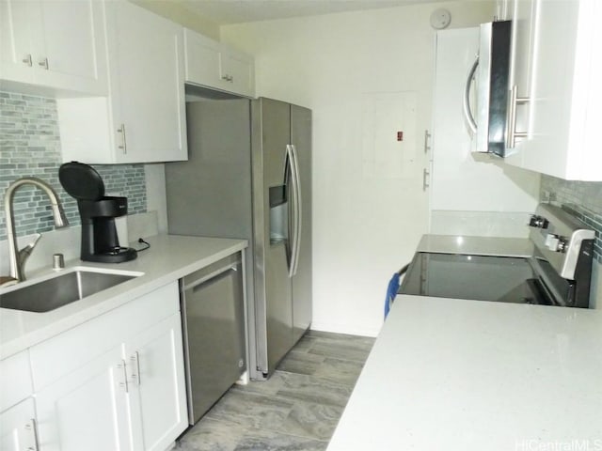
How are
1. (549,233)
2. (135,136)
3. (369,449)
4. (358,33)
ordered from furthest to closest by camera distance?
(358,33) > (135,136) > (549,233) > (369,449)

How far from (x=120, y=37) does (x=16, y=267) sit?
3.64 ft

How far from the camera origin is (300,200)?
3.00m

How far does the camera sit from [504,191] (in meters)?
2.37

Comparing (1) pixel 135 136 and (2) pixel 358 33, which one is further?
(2) pixel 358 33

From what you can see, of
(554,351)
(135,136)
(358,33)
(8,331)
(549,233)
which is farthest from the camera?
(358,33)

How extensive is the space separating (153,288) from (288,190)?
1285 millimetres

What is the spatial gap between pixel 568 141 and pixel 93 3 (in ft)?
6.38

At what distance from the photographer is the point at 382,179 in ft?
10.7

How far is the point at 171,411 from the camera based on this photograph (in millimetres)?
2037

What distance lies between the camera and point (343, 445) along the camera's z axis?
727 millimetres

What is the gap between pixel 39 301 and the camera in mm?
1853

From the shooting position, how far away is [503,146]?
53.5 inches

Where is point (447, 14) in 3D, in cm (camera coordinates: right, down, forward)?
(95, -137, 290)

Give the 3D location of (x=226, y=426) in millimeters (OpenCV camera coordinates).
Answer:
(-391, 1049, 2334)

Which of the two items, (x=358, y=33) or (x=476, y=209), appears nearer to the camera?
(x=476, y=209)

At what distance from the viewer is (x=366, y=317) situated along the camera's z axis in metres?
3.45

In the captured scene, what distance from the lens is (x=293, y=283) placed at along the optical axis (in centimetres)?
311

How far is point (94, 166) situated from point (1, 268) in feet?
2.50

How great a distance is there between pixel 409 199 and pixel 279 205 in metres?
0.97

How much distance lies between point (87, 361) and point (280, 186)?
1596 mm

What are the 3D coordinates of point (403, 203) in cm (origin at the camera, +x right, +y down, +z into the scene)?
(74, -16, 322)

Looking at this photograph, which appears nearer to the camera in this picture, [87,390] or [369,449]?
[369,449]
